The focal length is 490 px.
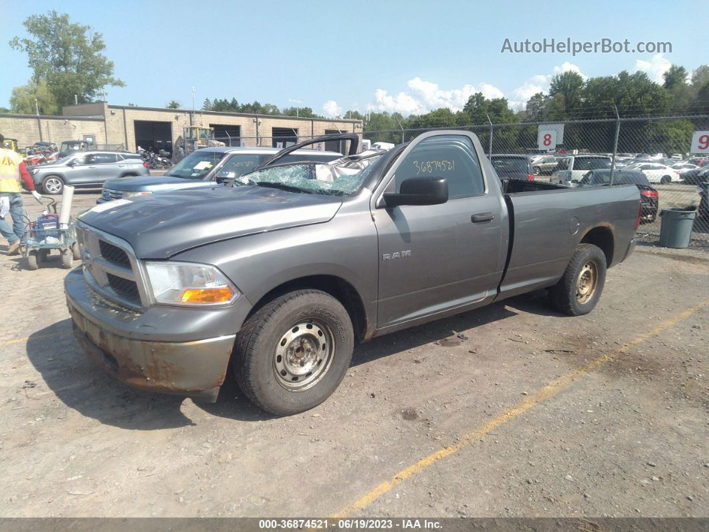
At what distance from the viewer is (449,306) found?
13.5 feet

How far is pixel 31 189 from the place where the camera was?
321 inches

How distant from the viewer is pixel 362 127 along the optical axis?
5262 centimetres

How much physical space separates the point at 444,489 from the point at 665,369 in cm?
271

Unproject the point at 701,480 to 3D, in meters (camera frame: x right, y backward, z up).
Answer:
(1.96, -2.77, -1.21)

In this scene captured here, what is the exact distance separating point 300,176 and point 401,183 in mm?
1057

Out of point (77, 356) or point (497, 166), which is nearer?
point (77, 356)

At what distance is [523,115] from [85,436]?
62252 mm

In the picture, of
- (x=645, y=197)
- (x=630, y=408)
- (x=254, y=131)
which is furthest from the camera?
(x=254, y=131)

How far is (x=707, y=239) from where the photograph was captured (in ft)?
35.7

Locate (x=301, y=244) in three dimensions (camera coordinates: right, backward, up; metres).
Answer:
(-0.33, -3.10, 0.14)

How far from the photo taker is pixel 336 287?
3498 mm

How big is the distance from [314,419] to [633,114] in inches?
2262

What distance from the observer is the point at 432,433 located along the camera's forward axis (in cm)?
316

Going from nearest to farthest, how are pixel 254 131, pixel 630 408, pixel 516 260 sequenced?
pixel 630 408 → pixel 516 260 → pixel 254 131

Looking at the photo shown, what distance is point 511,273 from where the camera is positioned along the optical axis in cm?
453

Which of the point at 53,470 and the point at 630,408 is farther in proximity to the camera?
the point at 630,408

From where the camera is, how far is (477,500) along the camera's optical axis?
101 inches

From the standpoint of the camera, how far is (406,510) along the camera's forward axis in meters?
2.48

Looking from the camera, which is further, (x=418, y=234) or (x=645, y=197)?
(x=645, y=197)

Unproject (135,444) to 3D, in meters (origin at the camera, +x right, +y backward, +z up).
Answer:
(-1.33, -2.98, -1.08)

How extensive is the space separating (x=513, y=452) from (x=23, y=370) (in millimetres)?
3724

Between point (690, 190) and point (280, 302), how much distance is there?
26.1 metres
